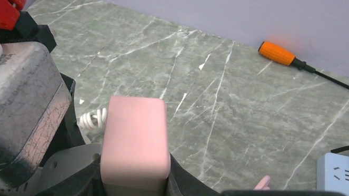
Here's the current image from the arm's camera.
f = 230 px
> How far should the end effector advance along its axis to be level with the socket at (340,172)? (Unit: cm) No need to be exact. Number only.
8
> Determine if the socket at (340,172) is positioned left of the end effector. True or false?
False.
